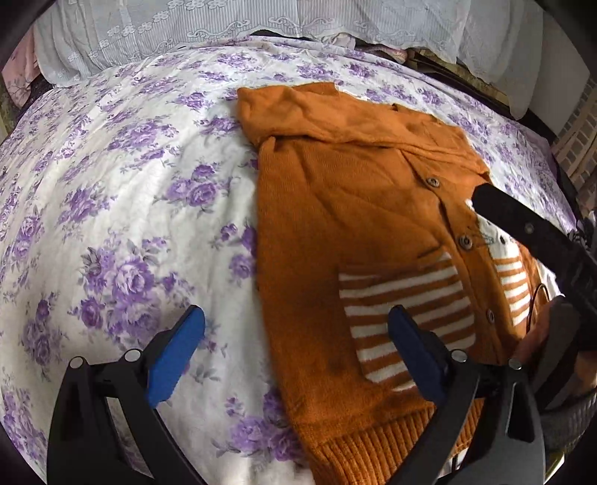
Find the depth of the orange cardigan at <358, 209>. Measure in millimeters. Digits only.
Answer: 151
Can you see whether the flowered bedspread at <123, 179> or the striped pocket at <436, 300> is farther from the camera?
Answer: flowered bedspread
Please tell me the depth of pixel <174, 366> as seen from the camera. Measure in millimeters. Digits only.
Answer: 75
Depth estimate for pixel <249, 114>, please. Measure in millimeters. Digits only.
Answer: 209
